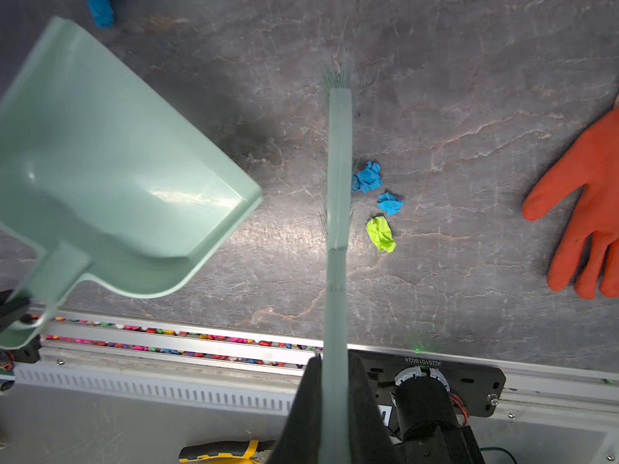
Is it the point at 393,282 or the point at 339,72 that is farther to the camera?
the point at 393,282

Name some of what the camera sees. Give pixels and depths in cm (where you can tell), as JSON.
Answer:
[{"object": "brush", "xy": [338, 161]}, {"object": "table", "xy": [479, 101], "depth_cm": 20.8}]

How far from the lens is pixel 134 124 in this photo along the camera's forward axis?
7.53 inches

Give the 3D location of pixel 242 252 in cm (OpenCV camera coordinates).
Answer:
(-7.1, 2.0, 29.5)

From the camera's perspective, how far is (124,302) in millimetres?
346

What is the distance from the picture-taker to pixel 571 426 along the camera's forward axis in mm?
312

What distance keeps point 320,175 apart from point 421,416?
247mm

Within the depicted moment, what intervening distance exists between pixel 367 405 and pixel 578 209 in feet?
0.927

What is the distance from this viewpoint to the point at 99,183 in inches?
8.33

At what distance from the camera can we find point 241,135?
0.251 meters

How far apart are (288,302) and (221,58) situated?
0.780 feet

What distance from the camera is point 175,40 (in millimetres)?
232

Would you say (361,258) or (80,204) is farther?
(361,258)

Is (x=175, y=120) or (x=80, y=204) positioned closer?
(x=175, y=120)

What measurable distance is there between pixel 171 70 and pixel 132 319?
28.5 centimetres

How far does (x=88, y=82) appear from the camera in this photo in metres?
0.177

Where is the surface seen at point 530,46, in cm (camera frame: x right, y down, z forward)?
(17.9, -14.0, 19.0)

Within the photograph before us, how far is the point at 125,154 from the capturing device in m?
0.203
